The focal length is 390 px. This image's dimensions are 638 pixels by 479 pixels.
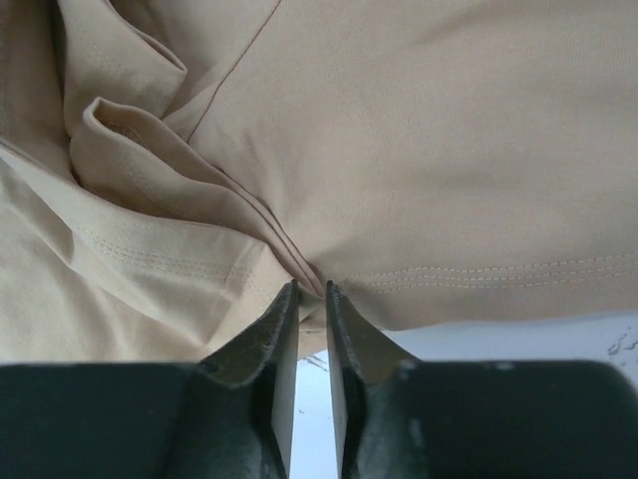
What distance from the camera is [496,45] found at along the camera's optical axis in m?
0.11

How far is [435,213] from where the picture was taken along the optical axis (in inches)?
5.36

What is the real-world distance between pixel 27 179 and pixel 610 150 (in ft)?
0.63

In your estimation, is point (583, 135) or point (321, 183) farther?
point (321, 183)

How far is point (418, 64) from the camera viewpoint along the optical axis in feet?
0.40

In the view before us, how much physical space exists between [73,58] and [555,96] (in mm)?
163

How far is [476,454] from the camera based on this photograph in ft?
0.10

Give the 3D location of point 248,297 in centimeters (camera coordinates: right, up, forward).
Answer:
(-3.0, -2.5, 16.9)

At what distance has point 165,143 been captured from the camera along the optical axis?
0.482 feet

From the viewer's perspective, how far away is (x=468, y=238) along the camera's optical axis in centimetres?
13.5

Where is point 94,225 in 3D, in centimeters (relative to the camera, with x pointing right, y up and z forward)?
(-8.1, 0.6, 14.1)

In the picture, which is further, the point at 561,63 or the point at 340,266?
the point at 340,266

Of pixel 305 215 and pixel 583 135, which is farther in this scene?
pixel 305 215

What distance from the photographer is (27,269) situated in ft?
0.69

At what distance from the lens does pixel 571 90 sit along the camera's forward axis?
11.1cm

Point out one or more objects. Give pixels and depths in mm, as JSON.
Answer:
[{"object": "tan t-shirt", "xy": [419, 150], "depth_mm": 130}]

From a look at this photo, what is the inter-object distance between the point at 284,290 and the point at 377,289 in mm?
37
